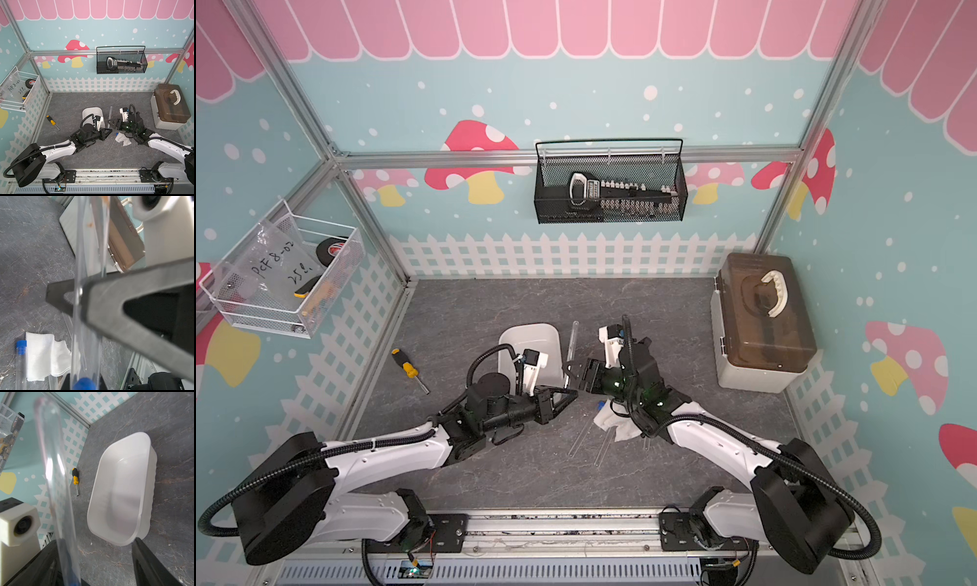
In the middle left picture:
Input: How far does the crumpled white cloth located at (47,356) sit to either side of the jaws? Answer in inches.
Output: 2.4 in left.
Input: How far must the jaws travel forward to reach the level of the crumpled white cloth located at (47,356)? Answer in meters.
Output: ~0.115 m.
